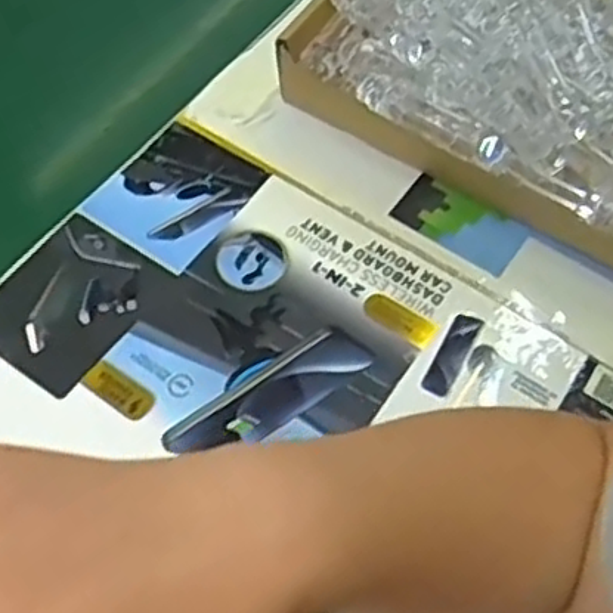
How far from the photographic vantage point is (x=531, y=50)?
50.8 centimetres

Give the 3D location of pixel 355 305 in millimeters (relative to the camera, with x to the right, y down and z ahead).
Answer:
(28, -2, 514)

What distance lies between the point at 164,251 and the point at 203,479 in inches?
11.91

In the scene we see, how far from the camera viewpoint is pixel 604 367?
490 millimetres

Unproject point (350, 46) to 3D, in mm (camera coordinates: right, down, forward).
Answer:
(27, -160, 541)

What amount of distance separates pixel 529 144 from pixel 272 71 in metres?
0.18

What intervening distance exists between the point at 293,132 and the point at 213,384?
0.18 meters

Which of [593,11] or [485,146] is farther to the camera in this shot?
[593,11]

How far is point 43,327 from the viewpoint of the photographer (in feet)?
1.67

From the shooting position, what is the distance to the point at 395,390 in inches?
19.19

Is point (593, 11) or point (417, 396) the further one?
point (593, 11)

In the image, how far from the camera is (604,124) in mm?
509

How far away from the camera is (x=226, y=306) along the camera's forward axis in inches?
20.24

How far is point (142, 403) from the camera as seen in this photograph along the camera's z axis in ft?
1.59

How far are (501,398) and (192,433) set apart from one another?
0.16 metres

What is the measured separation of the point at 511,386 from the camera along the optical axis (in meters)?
0.49

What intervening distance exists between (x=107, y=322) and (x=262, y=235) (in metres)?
0.10

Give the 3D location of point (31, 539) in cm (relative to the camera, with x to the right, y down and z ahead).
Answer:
(-5.9, 5.0, 20.6)

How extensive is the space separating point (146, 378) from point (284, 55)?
213 mm

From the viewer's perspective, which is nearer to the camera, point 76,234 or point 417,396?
point 417,396

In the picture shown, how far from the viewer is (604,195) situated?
502mm
